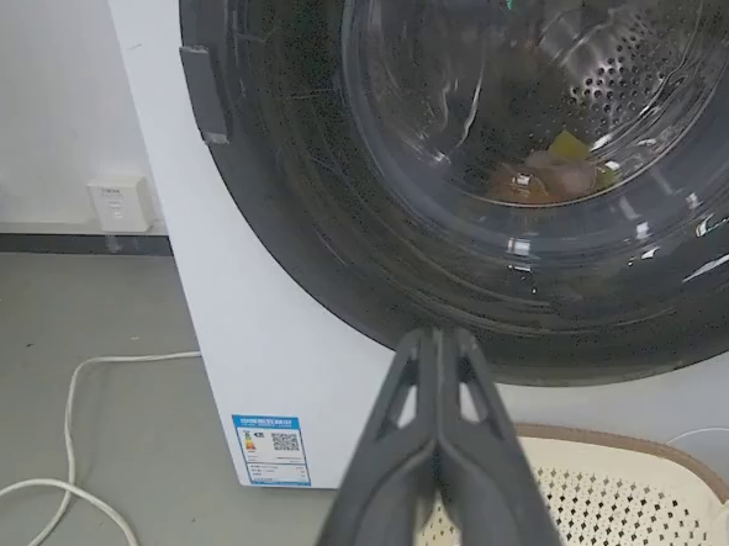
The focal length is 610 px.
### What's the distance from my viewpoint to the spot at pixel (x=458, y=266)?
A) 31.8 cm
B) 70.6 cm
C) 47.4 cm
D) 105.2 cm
C) 47.4 cm

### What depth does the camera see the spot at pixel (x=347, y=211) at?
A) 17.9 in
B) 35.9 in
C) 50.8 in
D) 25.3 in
A) 17.9 in

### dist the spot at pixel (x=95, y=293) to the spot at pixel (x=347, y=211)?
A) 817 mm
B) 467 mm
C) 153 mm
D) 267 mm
A) 817 mm

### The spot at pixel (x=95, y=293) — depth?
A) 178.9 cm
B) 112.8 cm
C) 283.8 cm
B) 112.8 cm

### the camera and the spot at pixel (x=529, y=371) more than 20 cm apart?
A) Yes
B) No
A) Yes

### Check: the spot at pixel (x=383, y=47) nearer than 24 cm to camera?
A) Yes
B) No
B) No

